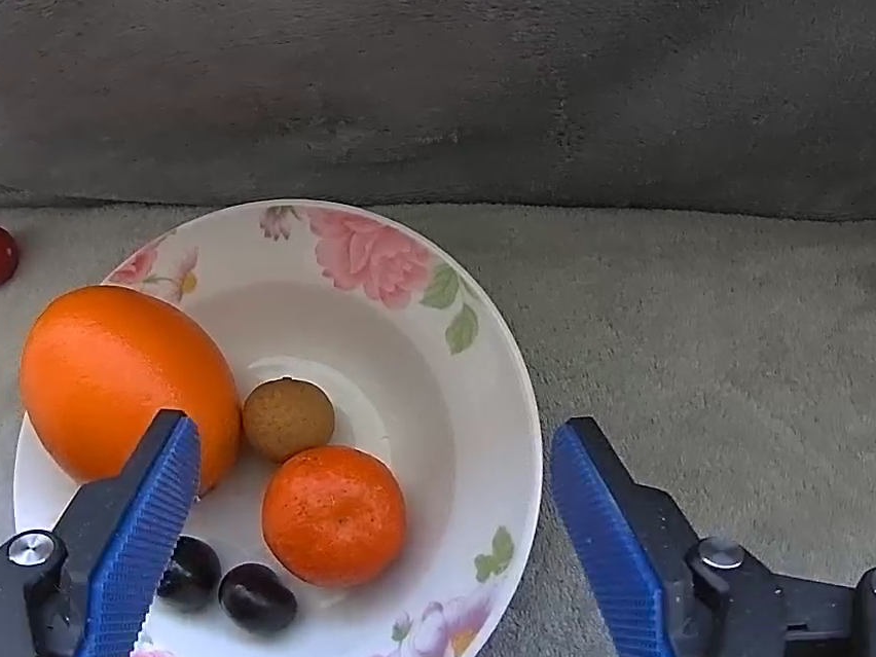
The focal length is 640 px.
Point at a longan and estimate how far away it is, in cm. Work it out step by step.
Position in the image: (287, 421)
Edge pixels: (245, 434), (329, 398)
Apparent span = sqrt((329 - 245)^2 + (434 - 398)^2) = 91 px
Real span: about 2.8 cm
Distance = focal length * real span / apparent span = 640 * 2.8 / 91 = 19.7 cm
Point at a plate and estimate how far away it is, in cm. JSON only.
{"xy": [398, 333], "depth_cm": 19.7}
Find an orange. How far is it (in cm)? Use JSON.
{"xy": [120, 379], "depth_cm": 16.2}
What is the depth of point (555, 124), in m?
0.184
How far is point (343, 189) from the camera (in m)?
0.240
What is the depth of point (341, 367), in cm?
20.8
